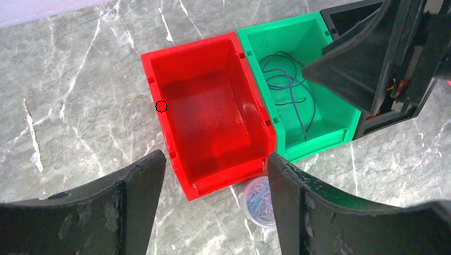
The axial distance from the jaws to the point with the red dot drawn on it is 10 centimeters.
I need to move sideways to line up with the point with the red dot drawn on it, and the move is 6 centimeters to the left.
